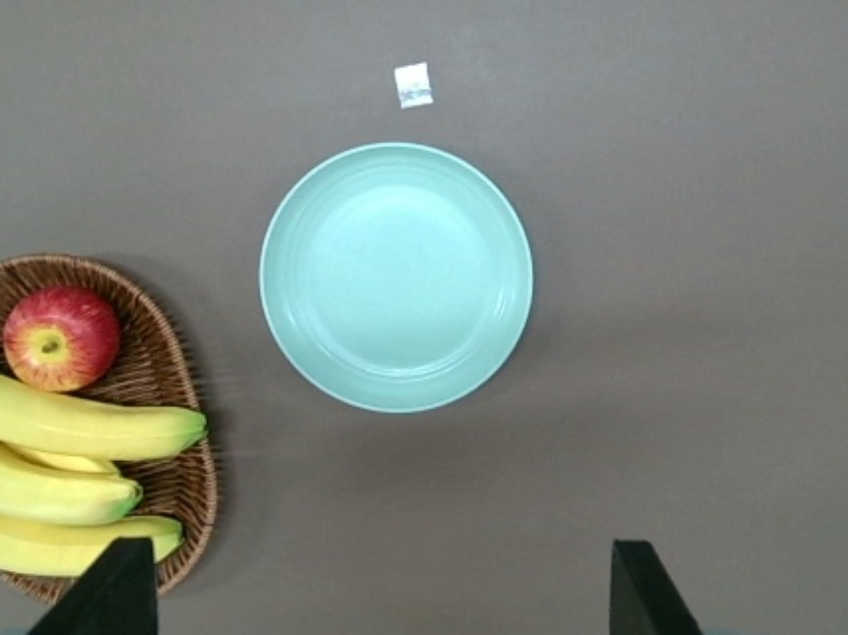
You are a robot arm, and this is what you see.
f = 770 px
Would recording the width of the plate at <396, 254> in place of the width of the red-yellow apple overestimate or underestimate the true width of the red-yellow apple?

Overestimate

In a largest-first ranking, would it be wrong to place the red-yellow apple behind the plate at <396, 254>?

No

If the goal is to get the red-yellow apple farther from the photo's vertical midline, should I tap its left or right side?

Right

